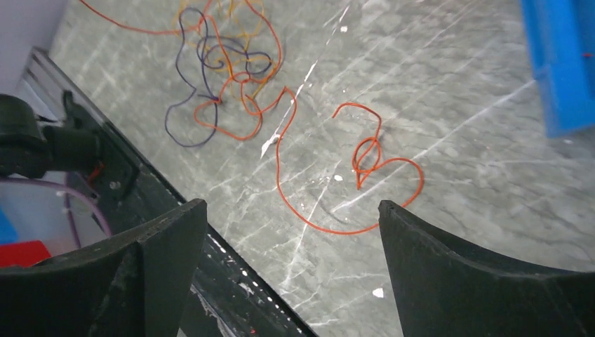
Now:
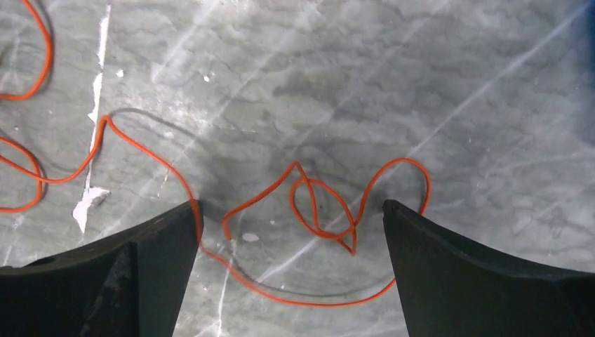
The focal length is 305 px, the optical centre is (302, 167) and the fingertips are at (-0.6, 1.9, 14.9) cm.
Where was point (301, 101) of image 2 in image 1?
[384, 106]
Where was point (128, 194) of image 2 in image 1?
[290, 140]
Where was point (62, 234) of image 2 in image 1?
[252, 156]
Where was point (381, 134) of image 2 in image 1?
[421, 128]
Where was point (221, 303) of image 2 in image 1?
[307, 221]
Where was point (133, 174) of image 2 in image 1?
[296, 130]
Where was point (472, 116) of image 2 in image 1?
[476, 125]
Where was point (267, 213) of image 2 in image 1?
[351, 164]
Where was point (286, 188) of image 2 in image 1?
[363, 151]
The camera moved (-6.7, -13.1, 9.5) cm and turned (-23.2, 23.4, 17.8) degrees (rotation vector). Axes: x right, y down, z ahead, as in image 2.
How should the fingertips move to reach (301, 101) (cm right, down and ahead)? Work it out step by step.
Same point in image 1: (384, 106)
Lens distortion: small
With the camera's turn undone = (384, 106) rotated by (23.2, -23.4, -17.8) degrees = (212, -47)
Parallax in y = -47 − 101 = -148 px
Pixels from centre = -47 − 167 = -214 px
Depth = (focal length × move down − pixels from centre × move ahead) / parallax = (305 × (-13.1) − (-214) × 9.5) / (-148) = (-3995.5 − (-2033)) / (-148) = -1962.5 / (-148) = 13.3 cm
Right of the camera = (x − centre x) × depth / focal length = (301 − 302) × 13.3 / 305 = 0.0 cm
Down from the camera = (y − centre y) × depth / focal length = (101 − 167) × 13.3 / 305 = -2.9 cm
Offset = (right, down, depth) − fingertips = (0.0, -2.9, 13.3) − (-0.6, 1.9, 14.9) = (0.6, -4.8, -1.6) cm
Between the fingers? no
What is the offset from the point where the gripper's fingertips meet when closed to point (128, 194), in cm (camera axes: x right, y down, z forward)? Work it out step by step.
Same point in image 1: (290, 140)
Lens distortion: small
With the camera's turn undone = (290, 140) rotated by (23.2, -23.4, -17.8) degrees = (111, 21)
Parallax in y = 21 − 194 = -173 px
Pixels from centre = 21 − 167 = -146 px
Depth = (focal length × move down − pixels from centre × move ahead) / parallax = (305 × (-13.1) − (-146) × 9.5) / (-173) = (-3995.5 − (-1387)) / (-173) = -2608.5 / (-173) = 15.1 cm
Right of the camera = (x − centre x) × depth / focal length = (128 − 302) × 15.1 / 305 = -8.6 cm
Down from the camera = (y − centre y) × depth / focal length = (194 − 167) × 15.1 / 305 = 1.3 cm
Offset = (right, down, depth) − fingertips = (-8.6, 1.3, 15.1) − (-0.6, 1.9, 14.9) = (-8.0, -0.6, 0.2) cm
Between the fingers? no
